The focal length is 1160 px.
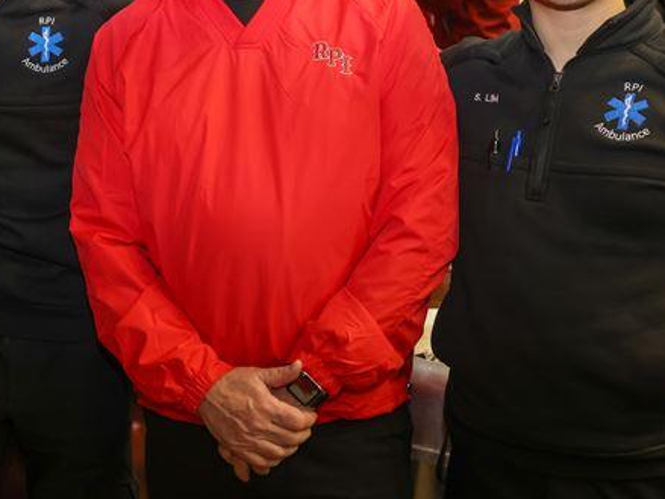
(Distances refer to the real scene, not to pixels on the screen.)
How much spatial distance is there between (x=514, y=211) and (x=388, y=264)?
0.21 m

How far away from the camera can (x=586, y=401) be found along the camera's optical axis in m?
1.81

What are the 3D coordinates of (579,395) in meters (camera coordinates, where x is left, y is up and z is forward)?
(-0.35, -0.21, 1.81)

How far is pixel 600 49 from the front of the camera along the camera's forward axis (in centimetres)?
182

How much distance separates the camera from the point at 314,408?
1760 mm

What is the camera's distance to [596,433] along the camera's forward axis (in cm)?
182

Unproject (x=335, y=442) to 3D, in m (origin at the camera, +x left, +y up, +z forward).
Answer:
(0.00, -0.29, 1.82)

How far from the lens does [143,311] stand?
1749 millimetres

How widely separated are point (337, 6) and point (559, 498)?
80 cm

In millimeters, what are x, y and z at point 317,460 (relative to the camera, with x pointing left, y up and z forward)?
(28, -316, 1815)

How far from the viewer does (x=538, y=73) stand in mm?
1855

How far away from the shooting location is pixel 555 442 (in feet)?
6.00

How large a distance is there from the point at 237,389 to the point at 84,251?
0.32 meters

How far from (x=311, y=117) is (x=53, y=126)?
0.49m

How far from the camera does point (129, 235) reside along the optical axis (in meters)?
1.81

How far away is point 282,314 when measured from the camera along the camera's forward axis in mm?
1777

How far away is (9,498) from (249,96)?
129cm

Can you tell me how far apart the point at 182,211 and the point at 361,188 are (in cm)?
27
